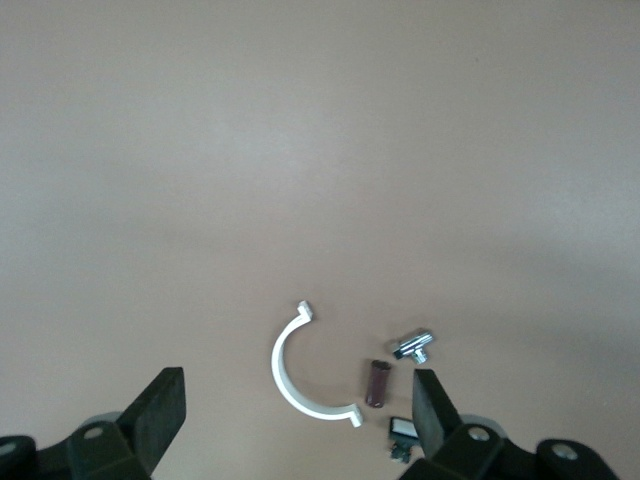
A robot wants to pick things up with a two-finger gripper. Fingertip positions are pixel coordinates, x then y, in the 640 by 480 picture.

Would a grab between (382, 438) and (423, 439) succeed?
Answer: Yes

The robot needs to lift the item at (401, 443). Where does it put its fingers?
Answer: [[385, 438], [420, 440]]

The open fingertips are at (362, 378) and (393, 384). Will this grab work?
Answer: Yes

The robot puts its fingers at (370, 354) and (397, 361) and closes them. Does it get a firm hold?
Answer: No

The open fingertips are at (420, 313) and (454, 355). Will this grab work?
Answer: No

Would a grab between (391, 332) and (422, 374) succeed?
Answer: Yes

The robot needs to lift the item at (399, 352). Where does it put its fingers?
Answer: [[404, 331], [424, 365]]

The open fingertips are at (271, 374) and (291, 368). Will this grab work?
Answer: Yes

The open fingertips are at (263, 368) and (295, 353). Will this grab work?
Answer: Yes

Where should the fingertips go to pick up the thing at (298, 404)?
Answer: [[277, 397], [304, 382]]

